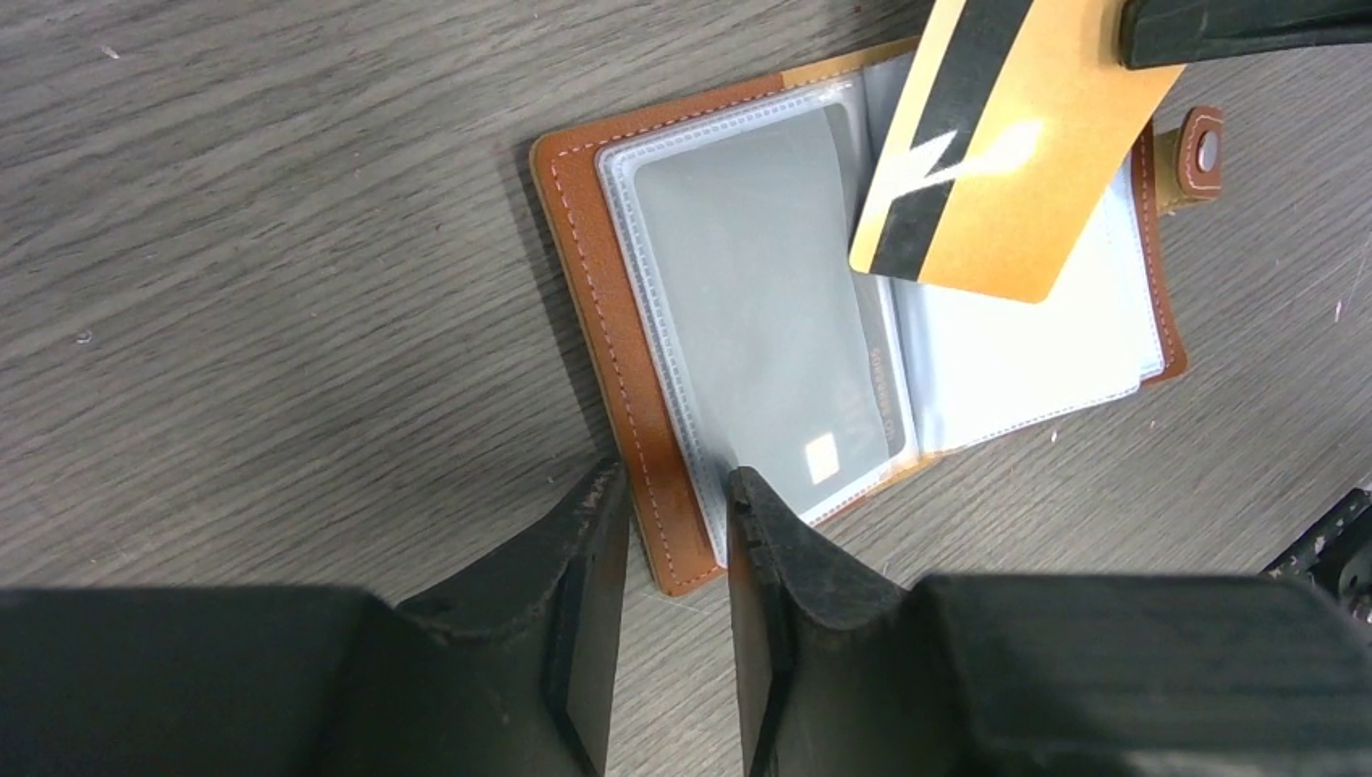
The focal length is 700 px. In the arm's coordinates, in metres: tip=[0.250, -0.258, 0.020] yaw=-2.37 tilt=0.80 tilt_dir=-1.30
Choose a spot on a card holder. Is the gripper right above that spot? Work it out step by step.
Card holder: at (749, 348)
Going straight down, the gripper lands at: (674, 476)
Error right in the picture ≈ 0.016 m
Error up in the picture ≈ 0.026 m
Picture right, in the arm's axes = (cos(yaw), sin(yaw)) = (cos(-2.37), sin(-2.37)) = (-0.717, -0.697)
Picture up, in the arm's axes = (-sin(yaw), cos(yaw)) = (0.697, -0.717)
Move = error right × picture right + error up × picture up = 0.016 × (-0.717, -0.697) + 0.026 × (0.697, -0.717) = (0.007, -0.030) m
Target = tip + move = (0.250, -0.258) + (0.007, -0.030) = (0.257, -0.288) m
Length of the move = √(0.007² + (-0.030)²) = 0.031 m
Lined up (within 0.02 m)? 0.031 ≥ 0.02, so no
